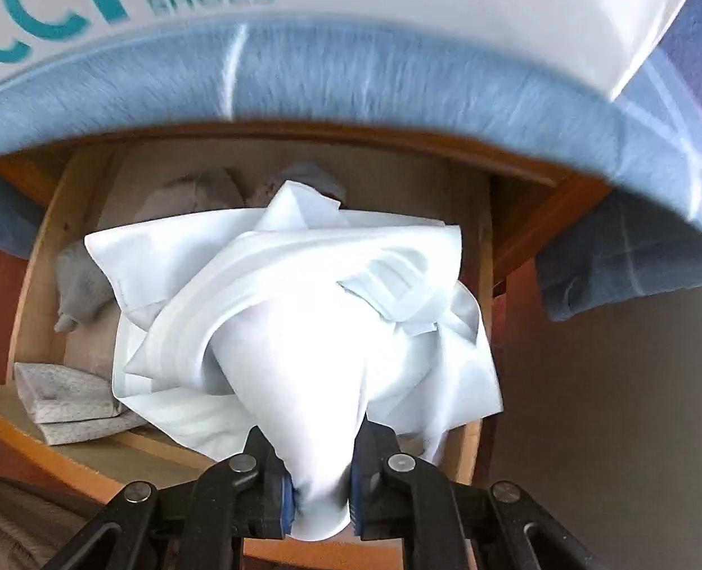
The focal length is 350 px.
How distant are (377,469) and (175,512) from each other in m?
0.049

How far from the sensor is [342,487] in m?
0.078

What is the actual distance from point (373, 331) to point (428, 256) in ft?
0.090

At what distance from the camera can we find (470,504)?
6.5cm

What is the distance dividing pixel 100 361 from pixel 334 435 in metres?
0.288

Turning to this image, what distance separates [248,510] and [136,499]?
0.026 metres

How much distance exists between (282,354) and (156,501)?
4.8 cm

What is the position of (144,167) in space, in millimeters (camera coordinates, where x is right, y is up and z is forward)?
(-220, 133, 313)

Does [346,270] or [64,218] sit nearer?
[346,270]

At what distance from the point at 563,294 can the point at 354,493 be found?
0.223m

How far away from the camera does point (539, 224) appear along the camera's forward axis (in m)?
0.209

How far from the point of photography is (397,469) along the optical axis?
0.072 metres

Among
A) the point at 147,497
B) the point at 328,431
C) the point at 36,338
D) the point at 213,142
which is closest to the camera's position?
the point at 147,497

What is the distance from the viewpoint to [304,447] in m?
0.076

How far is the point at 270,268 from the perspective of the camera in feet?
0.288

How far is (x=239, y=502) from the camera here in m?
0.062

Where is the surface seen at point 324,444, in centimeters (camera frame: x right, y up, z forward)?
(-0.6, -3.9, 7.8)

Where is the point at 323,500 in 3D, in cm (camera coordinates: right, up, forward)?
(-0.6, -5.5, 7.6)

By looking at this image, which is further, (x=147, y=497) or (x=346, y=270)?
(x=346, y=270)

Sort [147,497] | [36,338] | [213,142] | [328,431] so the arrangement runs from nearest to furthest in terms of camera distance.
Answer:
[147,497] < [328,431] < [36,338] < [213,142]

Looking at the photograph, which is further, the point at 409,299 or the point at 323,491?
the point at 409,299

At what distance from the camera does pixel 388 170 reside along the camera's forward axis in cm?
32.3

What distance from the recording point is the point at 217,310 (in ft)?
0.281
